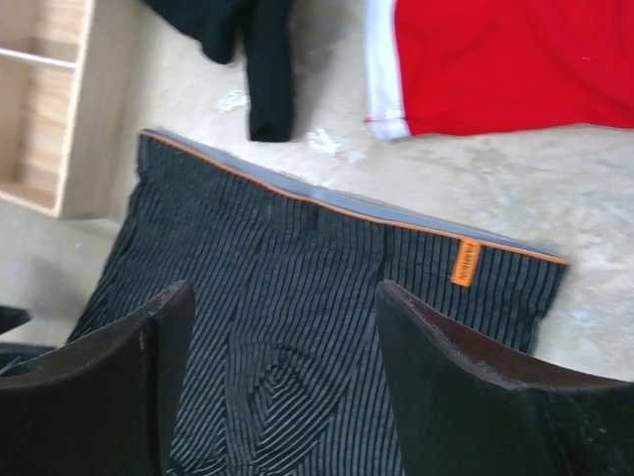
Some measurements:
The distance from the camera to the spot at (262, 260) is 12in.
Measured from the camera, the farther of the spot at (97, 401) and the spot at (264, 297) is the spot at (264, 297).
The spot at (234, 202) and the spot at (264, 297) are 3in apart.
